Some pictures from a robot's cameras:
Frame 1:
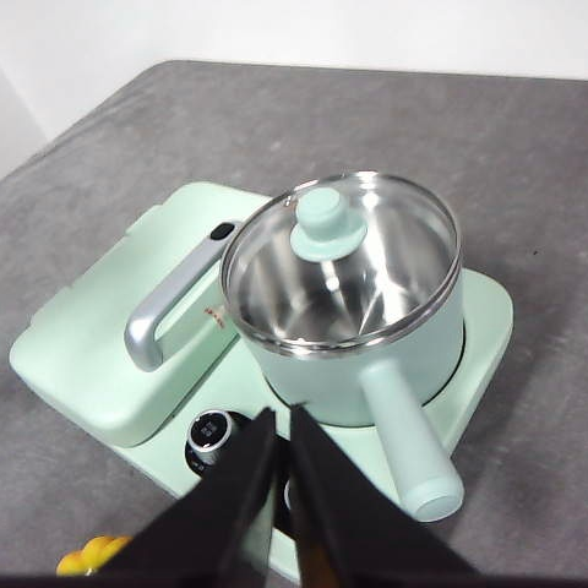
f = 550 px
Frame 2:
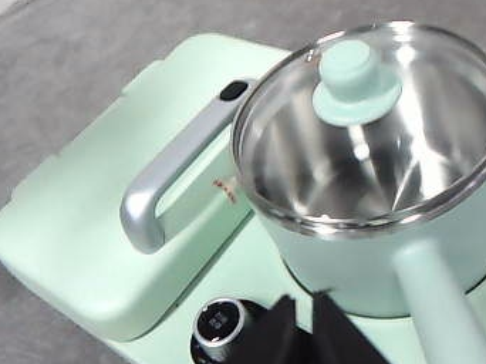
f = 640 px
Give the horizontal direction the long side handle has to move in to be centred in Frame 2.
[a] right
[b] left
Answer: a
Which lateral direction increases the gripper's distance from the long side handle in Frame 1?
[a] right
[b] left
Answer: a
